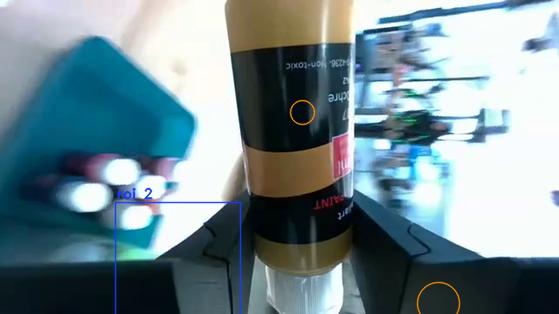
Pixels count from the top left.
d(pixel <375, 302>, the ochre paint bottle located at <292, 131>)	5.3 centimeters
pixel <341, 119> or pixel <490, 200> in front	Pixel <341, 119>
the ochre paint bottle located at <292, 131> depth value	7.2 centimeters
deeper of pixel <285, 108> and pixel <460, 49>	Pixel <460, 49>
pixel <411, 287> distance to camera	6.1 centimeters
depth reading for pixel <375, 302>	7.8 centimeters
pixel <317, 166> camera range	7.5 centimeters
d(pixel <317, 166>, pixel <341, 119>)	1.4 centimeters
